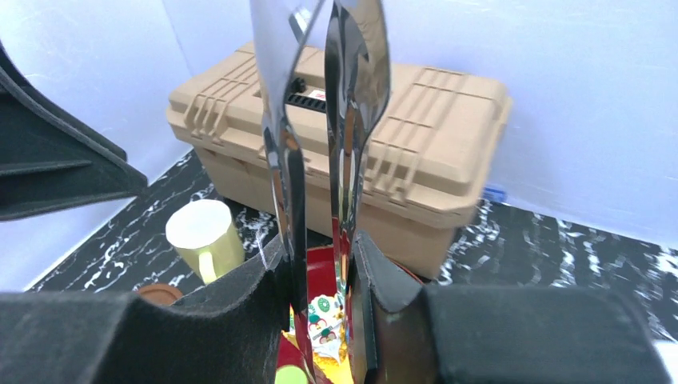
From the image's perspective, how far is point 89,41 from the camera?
0.556 m

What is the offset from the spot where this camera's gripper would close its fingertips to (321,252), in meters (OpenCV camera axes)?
(-0.018, 0.066, 0.361)

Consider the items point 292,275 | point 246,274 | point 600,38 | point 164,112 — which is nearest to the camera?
point 246,274

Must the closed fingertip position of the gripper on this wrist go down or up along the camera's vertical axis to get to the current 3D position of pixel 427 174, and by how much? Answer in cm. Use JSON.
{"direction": "up", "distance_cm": 3.8}

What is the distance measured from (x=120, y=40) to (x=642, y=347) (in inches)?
29.72

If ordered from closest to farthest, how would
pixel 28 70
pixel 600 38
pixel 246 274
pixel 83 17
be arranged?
1. pixel 246 274
2. pixel 600 38
3. pixel 28 70
4. pixel 83 17

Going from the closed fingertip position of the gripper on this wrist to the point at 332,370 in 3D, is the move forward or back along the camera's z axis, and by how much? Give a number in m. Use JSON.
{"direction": "forward", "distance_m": 0.092}

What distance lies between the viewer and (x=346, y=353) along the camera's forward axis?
0.793 feet

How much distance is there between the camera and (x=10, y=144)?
167 mm

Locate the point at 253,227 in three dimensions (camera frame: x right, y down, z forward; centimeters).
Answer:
(-14.4, 5.4, 58.2)

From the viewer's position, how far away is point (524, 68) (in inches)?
18.25

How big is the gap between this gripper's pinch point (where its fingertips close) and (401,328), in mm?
104

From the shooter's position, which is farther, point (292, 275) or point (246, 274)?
point (292, 275)

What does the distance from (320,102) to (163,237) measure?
1.169 ft

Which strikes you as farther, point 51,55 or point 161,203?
point 161,203

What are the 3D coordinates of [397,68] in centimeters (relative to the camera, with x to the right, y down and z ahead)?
(8.1, -17.9, 48.6)

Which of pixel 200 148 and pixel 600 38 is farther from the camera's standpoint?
pixel 200 148

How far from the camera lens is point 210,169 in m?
0.568

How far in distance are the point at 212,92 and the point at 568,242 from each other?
1.844 feet

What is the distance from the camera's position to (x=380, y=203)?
0.383 m

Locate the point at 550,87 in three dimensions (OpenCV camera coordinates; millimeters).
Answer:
(284, -146, 463)

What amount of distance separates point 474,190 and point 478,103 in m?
0.126

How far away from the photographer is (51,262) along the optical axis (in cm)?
59.7

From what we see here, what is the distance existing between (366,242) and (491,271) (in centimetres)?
43.8

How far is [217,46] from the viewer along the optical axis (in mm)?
674

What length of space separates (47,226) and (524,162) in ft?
2.591

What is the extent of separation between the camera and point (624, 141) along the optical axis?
1.510 feet
